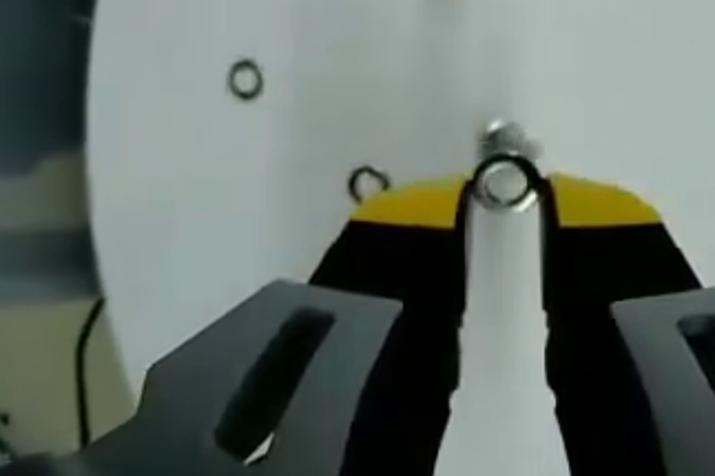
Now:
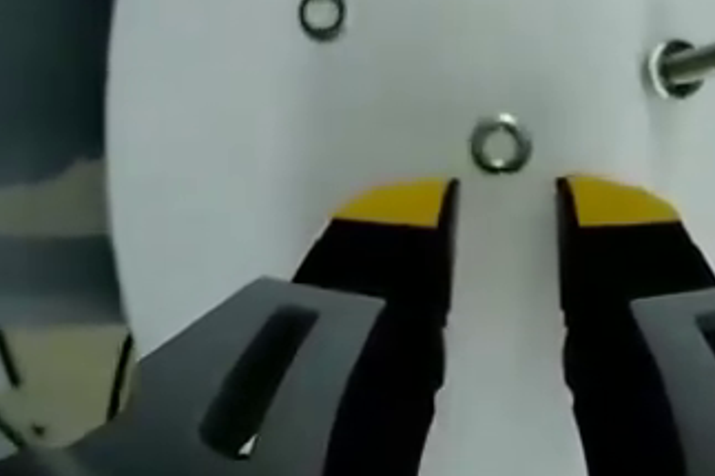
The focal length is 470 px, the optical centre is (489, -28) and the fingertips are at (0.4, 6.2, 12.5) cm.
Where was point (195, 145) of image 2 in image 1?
[159, 173]
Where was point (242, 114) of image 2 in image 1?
[191, 152]
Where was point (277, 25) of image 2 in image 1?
[212, 88]
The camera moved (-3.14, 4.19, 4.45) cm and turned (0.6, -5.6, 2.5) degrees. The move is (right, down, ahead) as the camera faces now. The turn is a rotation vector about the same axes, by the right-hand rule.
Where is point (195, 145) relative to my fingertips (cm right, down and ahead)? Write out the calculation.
In image 1: (159, 173)
Lens distortion: too large to triangulate
Estimated depth ≈ 13.9 cm
Right of the camera ≈ -10.8 cm
Down from the camera ≈ 6.3 cm
Offset = (right, down, depth) - fingertips = (-10.8, 6.3, 13.9) - (0.4, 6.2, 12.5) = (-11.2, 0.1, 1.4) cm
Between the fingers? no
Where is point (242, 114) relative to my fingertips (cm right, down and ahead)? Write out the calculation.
In image 1: (191, 152)
Lens distortion: too large to triangulate
Estimated depth ≈ 14.3 cm
Right of the camera ≈ -8.7 cm
Down from the camera ≈ 5.0 cm
Offset = (right, down, depth) - fingertips = (-8.7, 5.0, 14.3) - (0.4, 6.2, 12.5) = (-9.1, -1.2, 1.8) cm
Between the fingers? no
